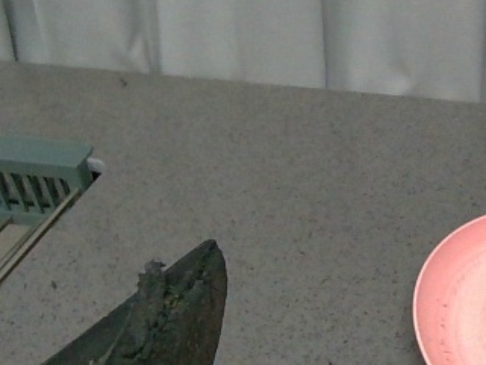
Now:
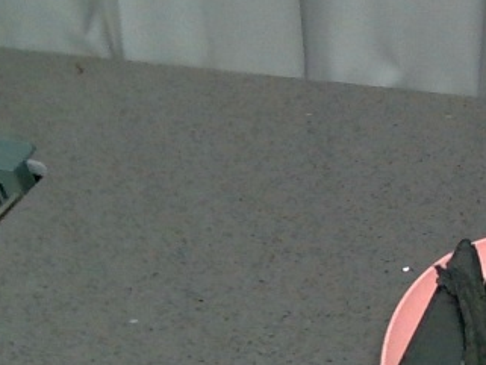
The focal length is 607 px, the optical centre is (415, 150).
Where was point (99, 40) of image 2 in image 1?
[140, 57]
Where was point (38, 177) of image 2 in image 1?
[97, 174]
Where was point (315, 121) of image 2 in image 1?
[338, 124]
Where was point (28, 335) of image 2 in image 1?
[107, 296]
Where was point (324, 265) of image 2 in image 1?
[355, 240]
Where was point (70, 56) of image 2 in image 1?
[113, 72]
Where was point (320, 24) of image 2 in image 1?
[340, 40]
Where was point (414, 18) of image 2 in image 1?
[424, 33]
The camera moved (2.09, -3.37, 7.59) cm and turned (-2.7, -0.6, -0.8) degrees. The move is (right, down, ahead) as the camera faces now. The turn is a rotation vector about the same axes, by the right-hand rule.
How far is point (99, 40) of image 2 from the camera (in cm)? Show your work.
In image 1: (140, 57)
Lens distortion: small
Corrected for the turn = (140, 57) rotated by (2.7, 0.6, 0.8) degrees = (147, 24)
Shift in x = 147 - 99 = 48 px
Pixels from centre = 147 - 415 = -268 px
Depth = (focal length * move right - pixels from centre * move ahead) / shift = (607 * 2.09 - (-268) * 7.59) / 48 = (1268.63 - (-2034.12)) / 48 = 3302.75 / 48 = 68.8 cm
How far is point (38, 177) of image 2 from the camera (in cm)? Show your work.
In image 1: (97, 174)
Lens distortion: small
Corrected for the turn = (97, 174) rotated by (2.7, 0.6, 0.8) degrees = (105, 141)
Shift in x = 105 - 38 = 67 px
Pixels from centre = 105 - 415 = -310 px
Depth = (focal length * move right - pixels from centre * move ahead) / shift = (607 * 2.09 - (-310) * 7.59) / 67 = (1268.63 - (-2352.9)) / 67 = 3621.53 / 67 = 54.1 cm
